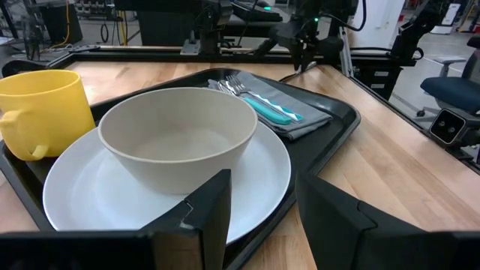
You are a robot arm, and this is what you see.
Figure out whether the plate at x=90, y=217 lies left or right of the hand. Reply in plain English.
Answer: Relative to the end effector, the plate at x=90, y=217 falls on the left.
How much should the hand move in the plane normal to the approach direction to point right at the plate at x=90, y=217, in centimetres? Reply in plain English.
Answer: In the gripper frame, pointing the fingers straight at the plate at x=90, y=217 calls for a shift of 15.2 centimetres left and 9.2 centimetres down.
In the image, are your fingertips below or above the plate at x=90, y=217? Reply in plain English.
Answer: The fingertips appear above the plate at x=90, y=217 in the image.
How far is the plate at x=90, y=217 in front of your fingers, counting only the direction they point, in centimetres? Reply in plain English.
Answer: Ignoring sideways offset, the plate at x=90, y=217 is ahead of the fingertips along the tool axis by 8.8 centimetres.
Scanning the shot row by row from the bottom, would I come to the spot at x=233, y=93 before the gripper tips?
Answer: No.
